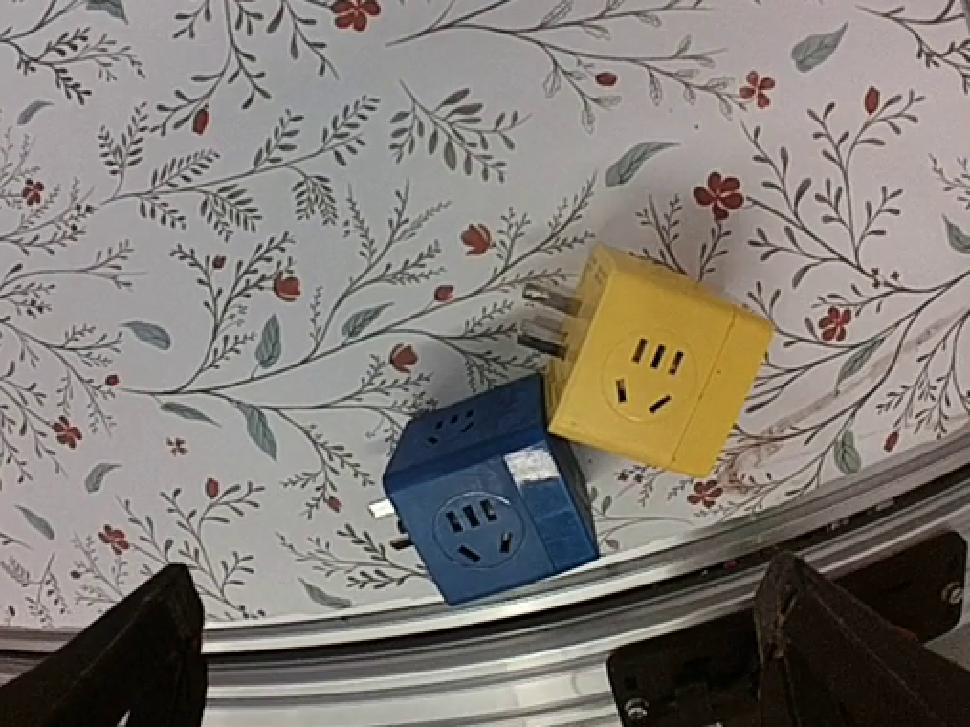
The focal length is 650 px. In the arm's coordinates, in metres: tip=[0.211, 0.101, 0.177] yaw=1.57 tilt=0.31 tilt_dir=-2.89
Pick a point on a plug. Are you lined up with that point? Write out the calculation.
Plug: at (653, 368)
Where the gripper would land: (509, 345)
Error right in the image ≈ 0.047 m
Error up in the image ≈ 0.007 m (as if seen from straight overhead; perspective puts the point's pixel below the landing spot)
Image right, in the arm's axes = (cos(yaw), sin(yaw)) = (cos(1.57), sin(1.57)) = (0.001, 1.000)
Image up, in the arm's axes = (-sin(yaw), cos(yaw)) = (-1.000, 0.001)
Move = error right · image right + error up · image up = 0.047 · (0.001, 1.000) + 0.007 · (-1.000, 0.001) = (-0.007, 0.047) m
New position = tip + move = (0.211, 0.101) + (-0.007, 0.047) = (0.204, 0.148) m
Length of the move = √((-0.007)² + 0.047²) = 0.048 m
Lined up (within 0.02 m)? 0.048 ≥ 0.02, so no
